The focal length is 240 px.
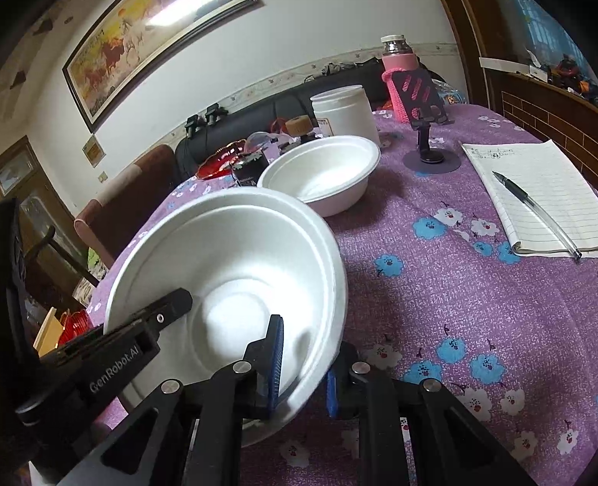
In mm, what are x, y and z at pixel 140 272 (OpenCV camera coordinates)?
(-113, 19, 140)

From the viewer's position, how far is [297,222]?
132 mm

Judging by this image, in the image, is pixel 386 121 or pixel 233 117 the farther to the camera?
pixel 233 117

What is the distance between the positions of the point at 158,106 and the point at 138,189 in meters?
0.740

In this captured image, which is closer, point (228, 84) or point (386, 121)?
point (386, 121)

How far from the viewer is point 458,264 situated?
0.140 m

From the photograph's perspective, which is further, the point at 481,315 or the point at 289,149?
the point at 289,149

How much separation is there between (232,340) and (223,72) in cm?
174.0

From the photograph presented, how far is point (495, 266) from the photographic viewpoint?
128mm

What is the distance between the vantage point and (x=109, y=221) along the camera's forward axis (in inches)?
41.33

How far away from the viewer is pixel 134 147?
1617 mm

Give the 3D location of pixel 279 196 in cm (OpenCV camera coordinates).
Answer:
(-1.2, -2.7, 13.7)

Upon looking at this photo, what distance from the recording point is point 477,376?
8.8 centimetres

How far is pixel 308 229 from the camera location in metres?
0.124

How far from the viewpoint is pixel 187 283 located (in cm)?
16.0

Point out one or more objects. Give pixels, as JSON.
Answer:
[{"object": "lined notebook", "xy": [538, 195]}]

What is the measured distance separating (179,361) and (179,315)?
33 mm

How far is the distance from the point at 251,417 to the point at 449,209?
0.729 feet
